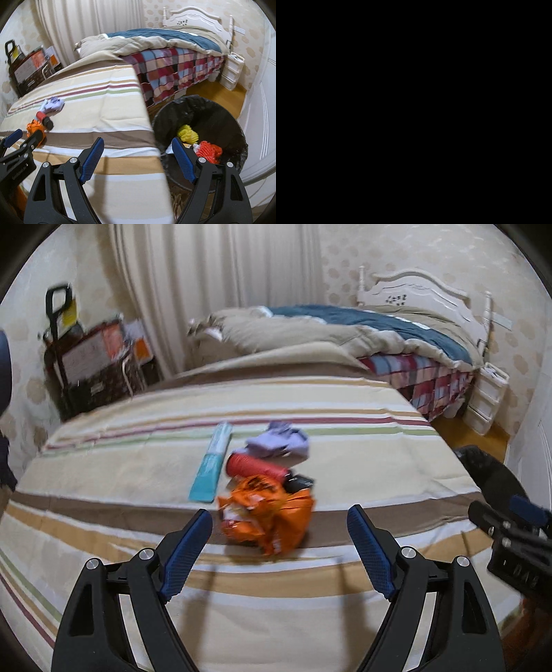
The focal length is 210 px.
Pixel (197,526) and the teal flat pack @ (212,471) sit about 9.3 cm from each other.
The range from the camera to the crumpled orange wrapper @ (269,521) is 12.3 cm.
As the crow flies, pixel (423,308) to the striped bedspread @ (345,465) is 229.9 cm.
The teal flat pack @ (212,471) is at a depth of 18.4 cm.
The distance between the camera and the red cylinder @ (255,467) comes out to 16.3 cm.
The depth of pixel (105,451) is 22.8 cm.
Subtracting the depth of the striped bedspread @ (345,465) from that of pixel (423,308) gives 112.0 cm.
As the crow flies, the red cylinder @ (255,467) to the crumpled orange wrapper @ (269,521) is 5.1 cm.
